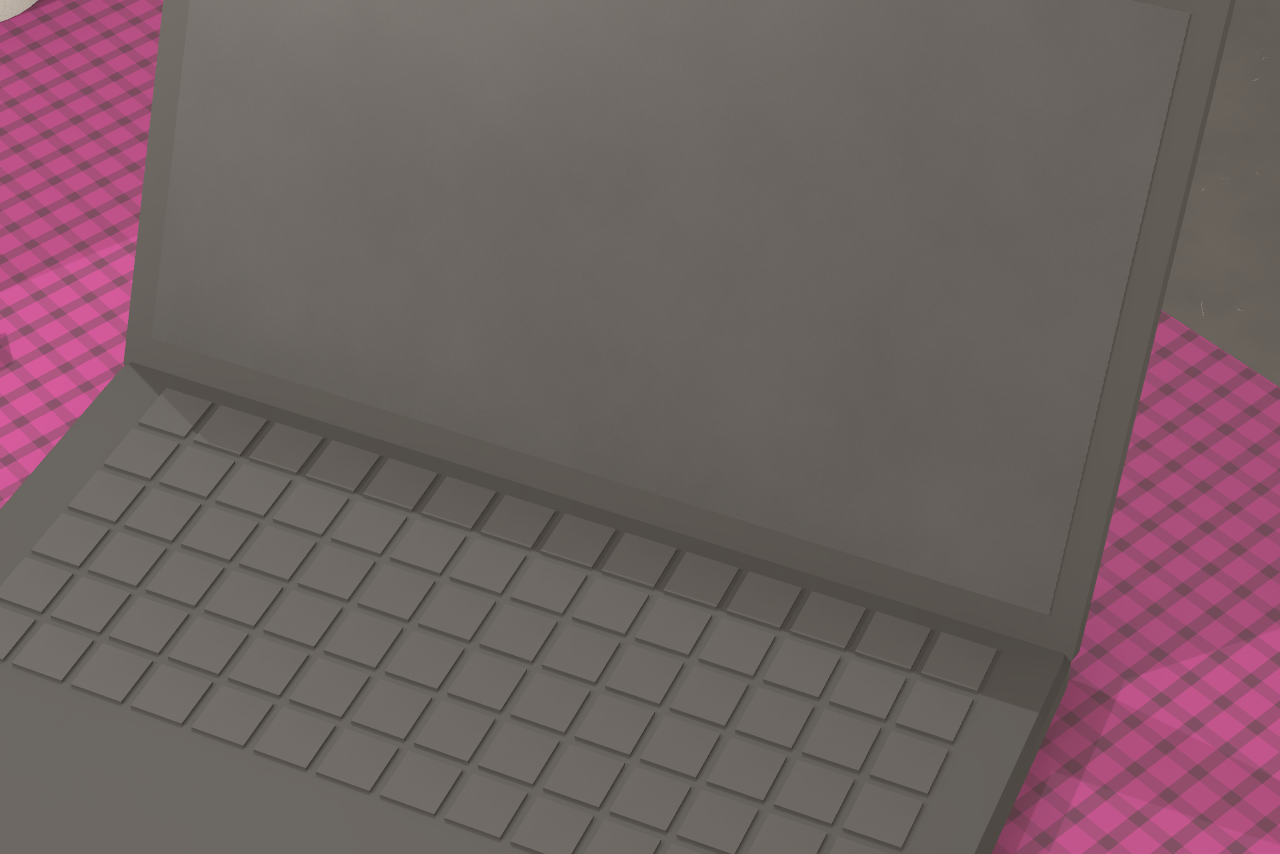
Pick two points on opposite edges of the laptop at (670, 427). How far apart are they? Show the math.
Real size ≈ 31.3 cm
Edge pixels: (71, 427), (1132, 427)
Apparent size = 1132 − 71 = 1061 px
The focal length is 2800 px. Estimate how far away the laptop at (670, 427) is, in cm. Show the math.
Depth = focal length × real size ÷ apparent size = 2800 × 31.3 ÷ 1061 = 82.6 cm
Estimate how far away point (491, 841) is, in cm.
71.6
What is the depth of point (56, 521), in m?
0.801
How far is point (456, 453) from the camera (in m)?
0.815
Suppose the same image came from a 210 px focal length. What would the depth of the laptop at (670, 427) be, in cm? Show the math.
Depth = focal length × real size ÷ apparent size = 210 × 31.3 ÷ 1061 = 6.2 cm
